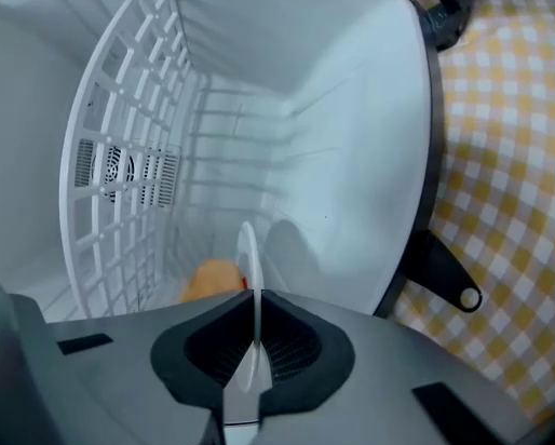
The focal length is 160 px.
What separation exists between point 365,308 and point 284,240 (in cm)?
12.0

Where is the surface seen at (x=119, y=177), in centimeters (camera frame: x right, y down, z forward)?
(-13.1, -3.6, 9.7)

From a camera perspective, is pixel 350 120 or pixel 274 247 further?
pixel 274 247

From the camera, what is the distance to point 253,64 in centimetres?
15.6

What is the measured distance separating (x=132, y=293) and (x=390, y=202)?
26.3cm

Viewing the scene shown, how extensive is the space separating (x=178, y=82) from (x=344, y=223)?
0.914 feet

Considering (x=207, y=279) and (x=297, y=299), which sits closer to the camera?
(x=297, y=299)

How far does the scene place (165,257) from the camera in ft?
0.788

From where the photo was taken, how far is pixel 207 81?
185 mm

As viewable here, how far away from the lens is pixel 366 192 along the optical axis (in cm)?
10.1

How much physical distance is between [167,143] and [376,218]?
25.0 cm

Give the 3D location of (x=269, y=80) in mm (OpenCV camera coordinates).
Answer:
(-7, -203, 188)

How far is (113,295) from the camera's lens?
0.349 feet

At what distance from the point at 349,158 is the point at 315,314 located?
0.355ft

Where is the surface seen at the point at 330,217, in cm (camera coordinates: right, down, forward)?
(4.3, -0.4, 12.9)

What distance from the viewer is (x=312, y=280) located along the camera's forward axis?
13.7 cm

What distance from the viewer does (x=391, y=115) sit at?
82mm

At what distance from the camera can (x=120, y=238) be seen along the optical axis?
11.1 cm

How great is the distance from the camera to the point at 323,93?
0.483ft

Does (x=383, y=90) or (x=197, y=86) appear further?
(x=197, y=86)

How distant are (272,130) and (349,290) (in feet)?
0.789

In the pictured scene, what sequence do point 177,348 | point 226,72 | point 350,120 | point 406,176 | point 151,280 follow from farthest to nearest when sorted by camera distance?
1. point 151,280
2. point 226,72
3. point 350,120
4. point 406,176
5. point 177,348

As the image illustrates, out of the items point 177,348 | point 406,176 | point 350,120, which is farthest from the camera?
point 350,120
